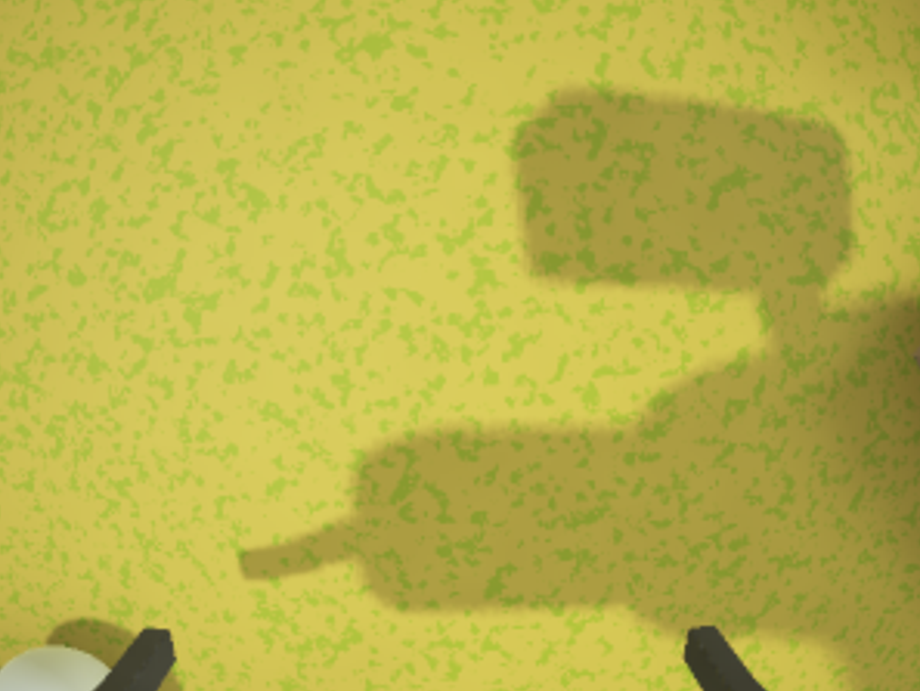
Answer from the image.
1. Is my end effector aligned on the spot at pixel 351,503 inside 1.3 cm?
no
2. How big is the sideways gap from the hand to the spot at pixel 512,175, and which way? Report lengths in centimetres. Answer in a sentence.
The lateral offset of the spot at pixel 512,175 from the gripper fingertips is 1.6 cm right.
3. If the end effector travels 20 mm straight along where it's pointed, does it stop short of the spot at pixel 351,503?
yes
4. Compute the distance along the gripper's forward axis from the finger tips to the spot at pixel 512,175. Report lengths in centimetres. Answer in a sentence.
Along the tool axis, the spot at pixel 512,175 sits beyond the tool tip by 2.6 cm.
